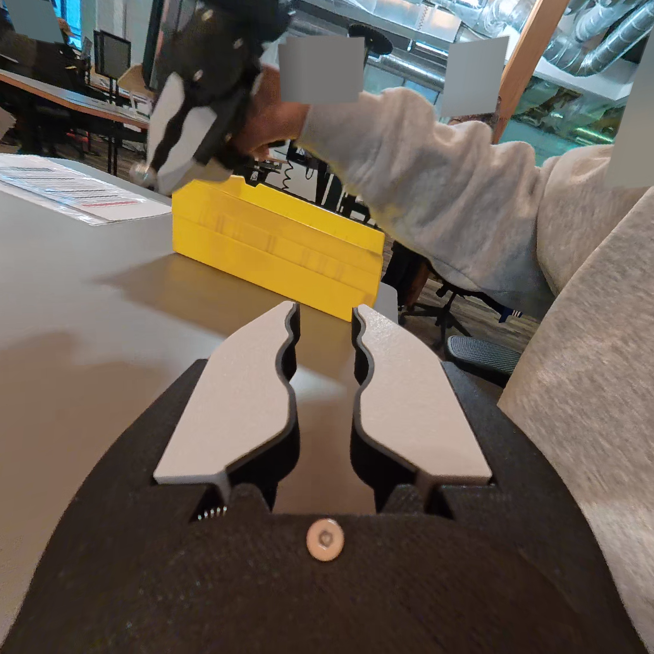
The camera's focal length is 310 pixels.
The depth of the spot at (357, 644) is 1.6 inches.
The depth of the spot at (306, 356) is 12.6 inches.
The depth of the spot at (353, 200) is 100.0 inches.
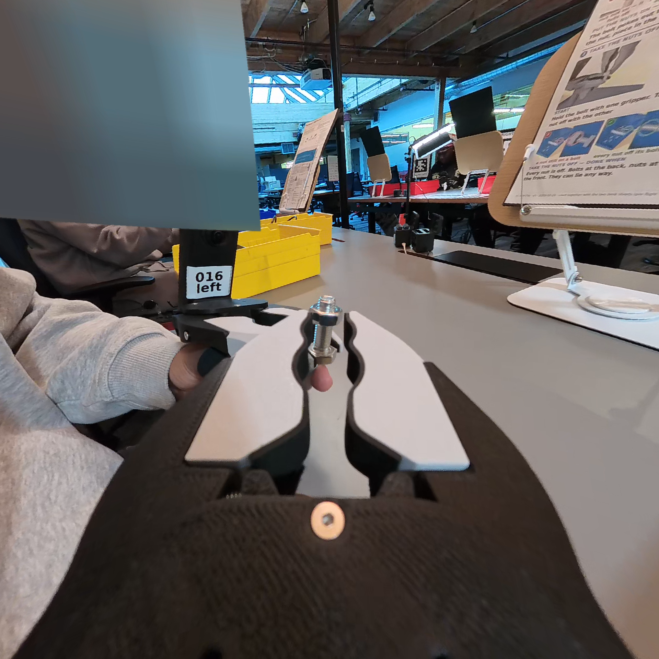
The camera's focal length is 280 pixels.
The depth of the spot at (596, 200) is 12.2 inches.
The depth of the spot at (148, 378) is 9.9 inches.
The depth of the spot at (639, 612) is 5.4 inches.
